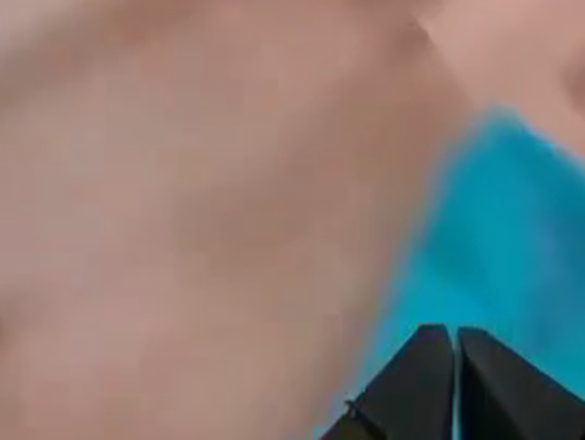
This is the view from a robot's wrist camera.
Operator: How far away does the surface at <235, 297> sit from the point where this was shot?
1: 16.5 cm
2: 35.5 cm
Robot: 1
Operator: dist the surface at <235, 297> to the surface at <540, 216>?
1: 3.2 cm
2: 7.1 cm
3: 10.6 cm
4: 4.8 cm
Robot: 3
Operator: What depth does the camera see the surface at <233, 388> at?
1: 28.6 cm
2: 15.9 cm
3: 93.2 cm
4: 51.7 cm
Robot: 2
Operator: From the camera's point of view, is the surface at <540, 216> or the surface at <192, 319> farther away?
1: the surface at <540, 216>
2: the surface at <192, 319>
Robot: 1
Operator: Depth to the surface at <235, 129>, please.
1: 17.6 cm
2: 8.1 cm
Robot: 1
